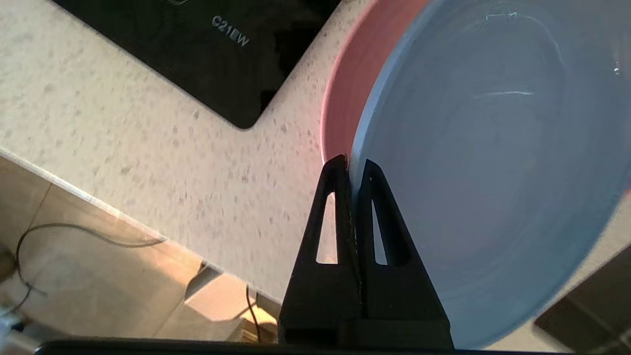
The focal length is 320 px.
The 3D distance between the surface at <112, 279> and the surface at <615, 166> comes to fifty-three inches.
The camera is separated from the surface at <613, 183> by eight inches.
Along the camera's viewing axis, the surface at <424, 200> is seven inches out.
